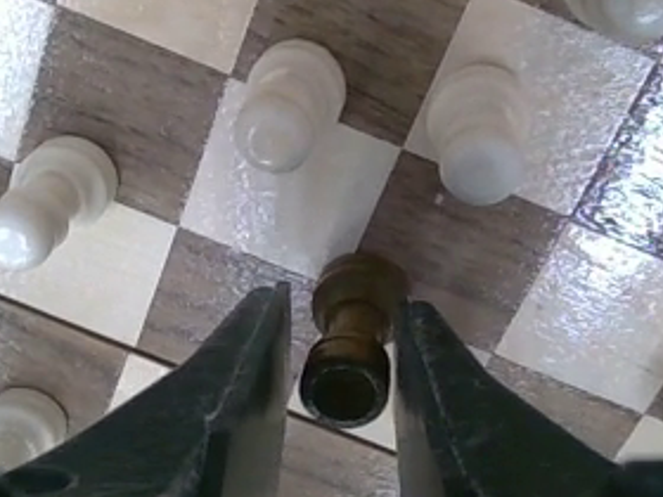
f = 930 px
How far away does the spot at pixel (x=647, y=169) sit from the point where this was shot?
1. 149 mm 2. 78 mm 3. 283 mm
1
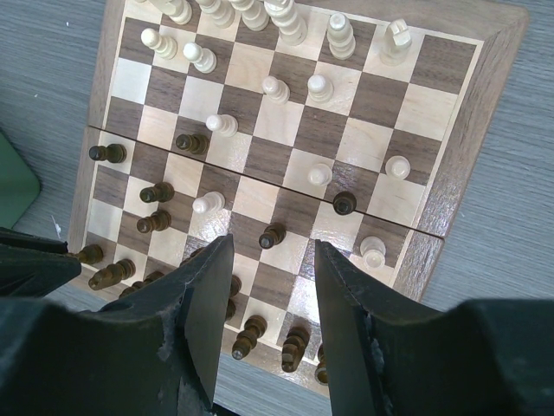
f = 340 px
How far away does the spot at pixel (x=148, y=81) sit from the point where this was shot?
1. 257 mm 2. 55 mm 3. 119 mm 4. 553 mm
1
